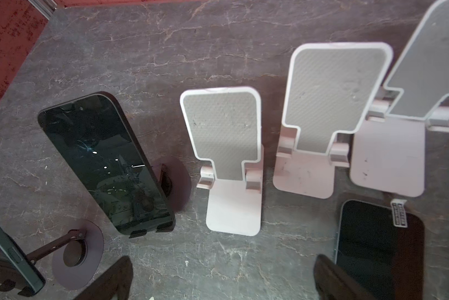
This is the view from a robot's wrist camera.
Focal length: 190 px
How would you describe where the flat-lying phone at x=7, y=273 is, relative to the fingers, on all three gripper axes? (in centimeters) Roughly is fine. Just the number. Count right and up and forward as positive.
(-21, -9, 6)
